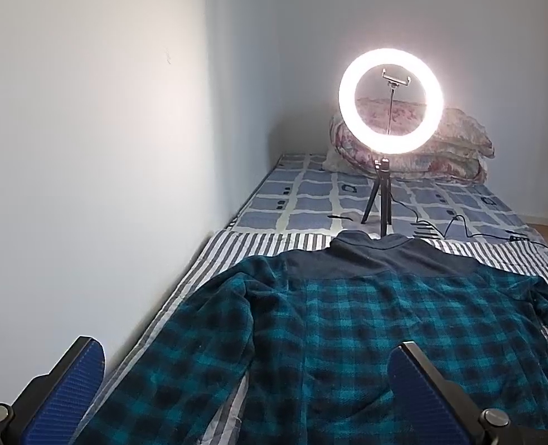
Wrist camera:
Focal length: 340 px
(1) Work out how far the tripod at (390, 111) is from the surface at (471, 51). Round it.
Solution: Roughly 1.10 meters
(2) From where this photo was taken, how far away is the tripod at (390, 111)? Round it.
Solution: Roughly 0.80 meters
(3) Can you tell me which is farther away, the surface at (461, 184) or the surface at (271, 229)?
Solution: The surface at (461, 184)
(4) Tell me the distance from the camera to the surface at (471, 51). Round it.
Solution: Roughly 1.37 meters
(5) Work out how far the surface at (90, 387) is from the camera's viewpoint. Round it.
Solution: Roughly 0.09 meters
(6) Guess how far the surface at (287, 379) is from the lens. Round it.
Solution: Roughly 0.42 meters
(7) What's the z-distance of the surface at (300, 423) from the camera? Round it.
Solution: Roughly 0.36 meters
